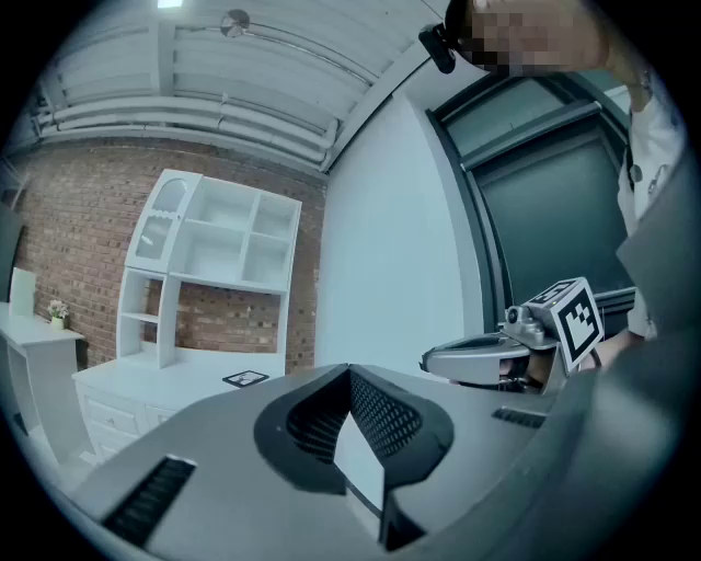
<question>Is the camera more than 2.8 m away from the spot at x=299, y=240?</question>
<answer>No.</answer>
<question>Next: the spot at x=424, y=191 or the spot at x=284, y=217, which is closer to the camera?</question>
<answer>The spot at x=424, y=191.</answer>
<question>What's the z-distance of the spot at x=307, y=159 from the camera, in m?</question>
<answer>1.39 m.</answer>
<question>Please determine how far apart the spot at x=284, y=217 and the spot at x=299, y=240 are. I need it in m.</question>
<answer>0.25 m.</answer>
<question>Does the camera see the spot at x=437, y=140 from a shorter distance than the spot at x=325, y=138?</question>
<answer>Yes.</answer>
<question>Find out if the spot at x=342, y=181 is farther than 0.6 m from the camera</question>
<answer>Yes.</answer>
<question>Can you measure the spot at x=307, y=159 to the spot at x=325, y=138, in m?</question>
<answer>0.29 m.</answer>
